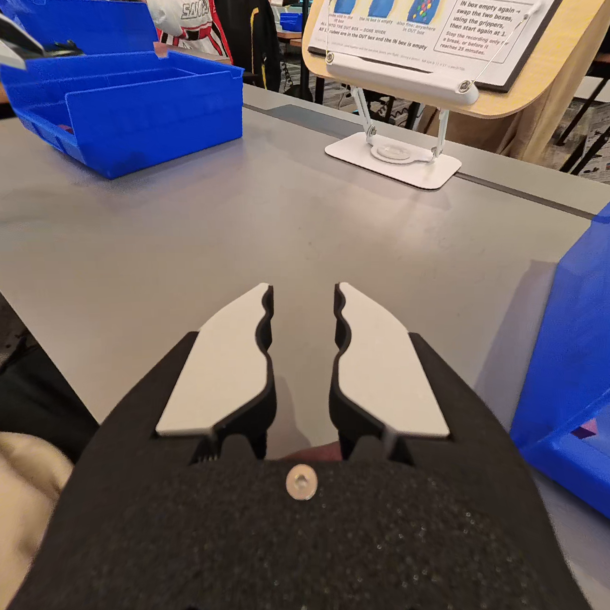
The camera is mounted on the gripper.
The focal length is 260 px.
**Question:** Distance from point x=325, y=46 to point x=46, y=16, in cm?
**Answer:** 72 cm.

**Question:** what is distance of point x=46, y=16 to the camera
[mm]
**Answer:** 592 mm.

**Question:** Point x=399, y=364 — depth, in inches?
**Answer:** 3 in.

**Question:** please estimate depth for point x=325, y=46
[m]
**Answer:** 0.38 m.

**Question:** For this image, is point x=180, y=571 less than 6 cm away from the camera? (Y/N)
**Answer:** Y.

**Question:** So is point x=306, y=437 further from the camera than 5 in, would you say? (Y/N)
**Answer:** Y.

